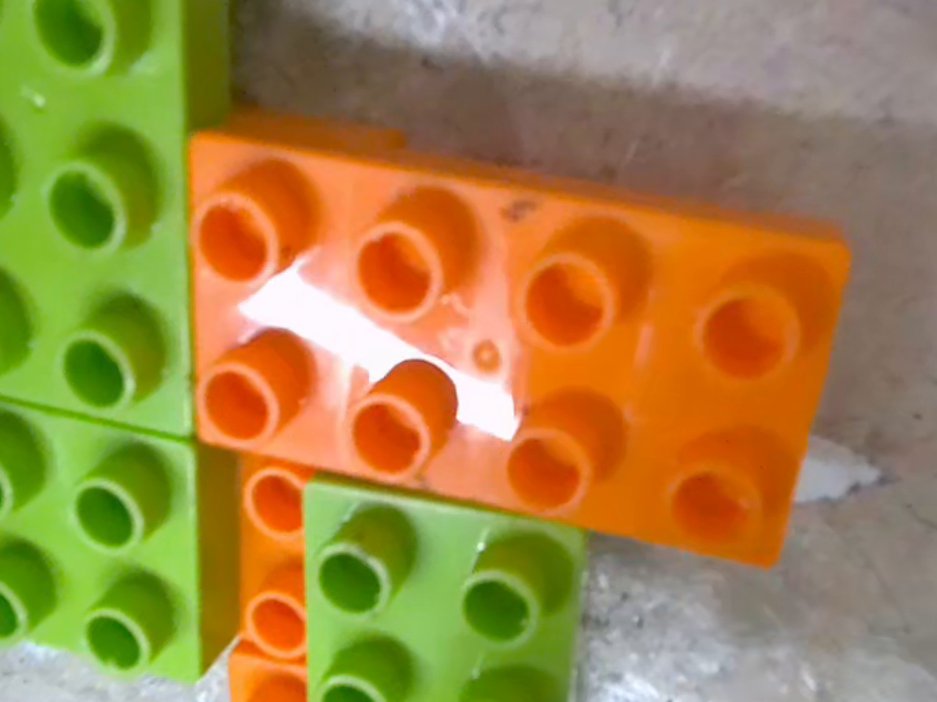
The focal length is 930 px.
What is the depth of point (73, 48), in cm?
8.8
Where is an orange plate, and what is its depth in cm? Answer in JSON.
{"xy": [559, 350], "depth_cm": 8.7}
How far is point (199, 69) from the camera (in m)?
0.090
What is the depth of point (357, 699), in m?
0.111
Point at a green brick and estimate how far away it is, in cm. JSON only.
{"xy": [45, 527], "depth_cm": 11.0}
